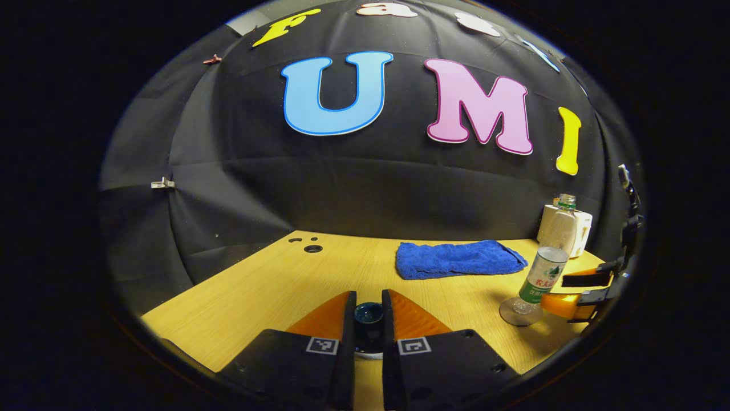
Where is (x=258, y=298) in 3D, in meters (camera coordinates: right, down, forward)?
(-0.196, 0.185, 0.254)

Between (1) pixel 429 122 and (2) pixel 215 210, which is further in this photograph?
(2) pixel 215 210

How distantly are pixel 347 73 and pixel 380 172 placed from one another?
1.123 feet

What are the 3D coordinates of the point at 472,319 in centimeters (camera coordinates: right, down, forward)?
(16.9, 19.7, 20.0)

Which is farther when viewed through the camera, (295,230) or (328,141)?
(295,230)

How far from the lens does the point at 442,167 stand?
447 millimetres

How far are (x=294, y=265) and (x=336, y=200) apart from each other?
0.806 feet

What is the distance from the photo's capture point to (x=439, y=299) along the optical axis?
26.9 cm

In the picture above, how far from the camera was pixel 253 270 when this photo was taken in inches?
13.97

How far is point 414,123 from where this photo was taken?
0.41m

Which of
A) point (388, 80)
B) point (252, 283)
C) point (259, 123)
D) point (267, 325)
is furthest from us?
point (259, 123)

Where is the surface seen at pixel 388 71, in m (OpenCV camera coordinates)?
(0.062, -0.423, 0.357)

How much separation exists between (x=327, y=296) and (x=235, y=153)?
2.009 ft

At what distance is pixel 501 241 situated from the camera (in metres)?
0.50

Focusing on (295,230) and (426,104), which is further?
(295,230)

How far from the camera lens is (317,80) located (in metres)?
0.38

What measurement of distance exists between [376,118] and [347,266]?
1.396 ft

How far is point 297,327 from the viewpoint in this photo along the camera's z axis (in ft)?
0.28

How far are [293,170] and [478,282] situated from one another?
59.0cm

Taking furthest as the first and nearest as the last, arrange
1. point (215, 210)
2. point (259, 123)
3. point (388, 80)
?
point (215, 210)
point (259, 123)
point (388, 80)

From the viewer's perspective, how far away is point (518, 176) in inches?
16.33

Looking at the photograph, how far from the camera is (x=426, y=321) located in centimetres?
9.3

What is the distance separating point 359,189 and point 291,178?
21.6cm
